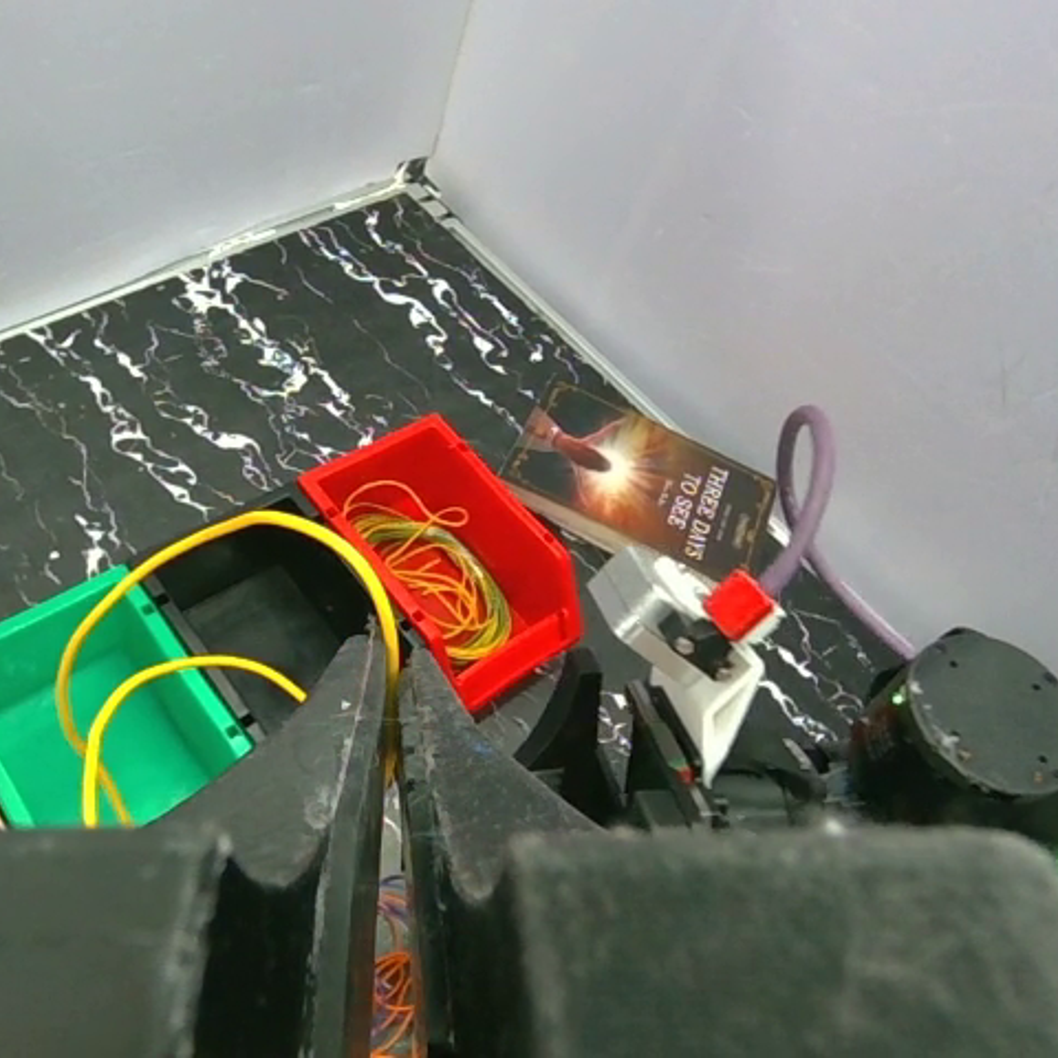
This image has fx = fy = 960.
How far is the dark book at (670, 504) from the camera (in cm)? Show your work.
True size ≈ 20.1 cm
Opposite edges: (525, 432), (754, 546)
Size in pixels = √((754 − 525)² + (546 − 432)²) = 256 px
Distance = focal length × true size ÷ size in pixels = 960 × 20.1 ÷ 256 = 75.4 cm
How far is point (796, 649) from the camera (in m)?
0.713
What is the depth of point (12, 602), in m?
0.617
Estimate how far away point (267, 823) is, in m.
0.077
